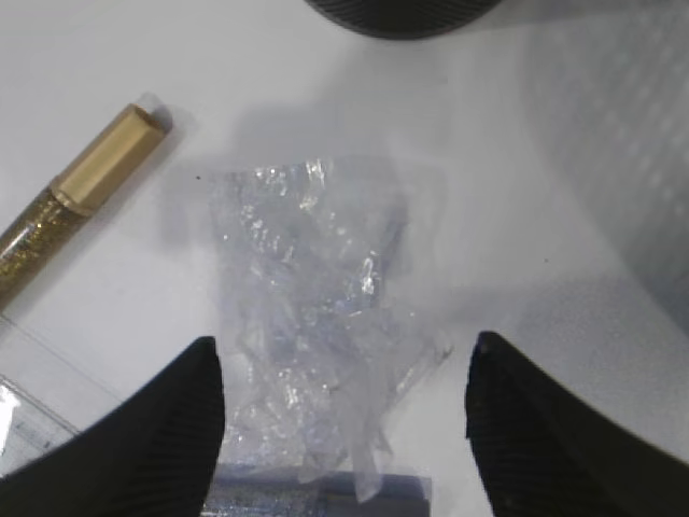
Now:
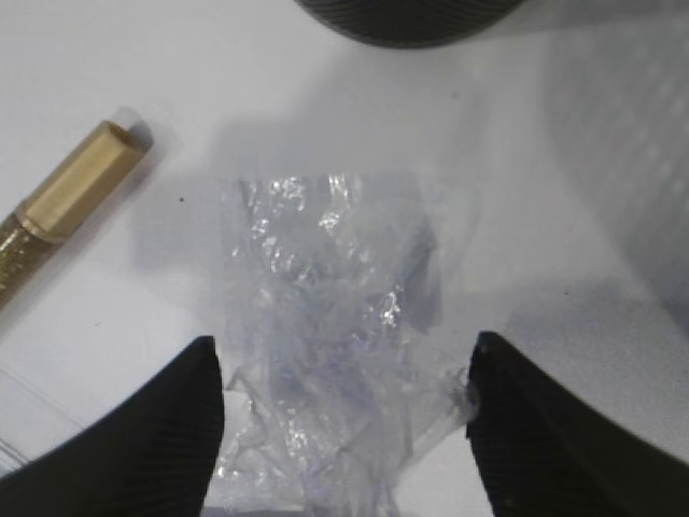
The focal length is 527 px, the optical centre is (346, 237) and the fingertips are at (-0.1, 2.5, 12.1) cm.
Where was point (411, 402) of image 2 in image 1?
[392, 353]
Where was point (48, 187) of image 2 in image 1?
[80, 163]
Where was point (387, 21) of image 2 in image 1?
[382, 12]
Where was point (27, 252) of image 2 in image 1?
[59, 223]
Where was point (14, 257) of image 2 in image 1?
[48, 228]
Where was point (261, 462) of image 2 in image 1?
[263, 420]
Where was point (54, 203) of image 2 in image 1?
[85, 177]
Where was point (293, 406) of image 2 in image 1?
[288, 365]
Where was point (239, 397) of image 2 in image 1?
[239, 359]
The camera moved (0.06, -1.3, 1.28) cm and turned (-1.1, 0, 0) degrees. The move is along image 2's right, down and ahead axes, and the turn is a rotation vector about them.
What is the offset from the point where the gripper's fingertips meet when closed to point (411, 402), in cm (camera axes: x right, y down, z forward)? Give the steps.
Same point in image 1: (392, 353)
Lens distortion: small
Corrected for the turn = (392, 353) rotated by (1.1, 0, 0) degrees = (392, 342)
Parallax in y = 342 − 402 = -60 px
Pixels from centre = 342 − 237 = 105 px
Depth = (focal length × move down − pixels from centre × move ahead) ÷ parallax = (527 × (-1.3) − 105 × 1.28) ÷ (-60) = (-685.1 − 134.4) ÷ (-60) = -819.5 ÷ (-60) = 13.7 cm
Right of the camera = (x − centre x) × depth ÷ focal length = (411 − 346) × 13.7 ÷ 527 = 1.7 cm
Down from the camera = (y − centre y) × depth ÷ focal length = (402 − 237) × 13.7 ÷ 527 = 4.3 cm
From the fingertips = (right, down, depth) − fingertips = (1.7, 4.3, 13.7) − (-0.1, 2.5, 12.1) = (1.8, 1.8, 1.6) cm
Is that point where the fingertips would close? no
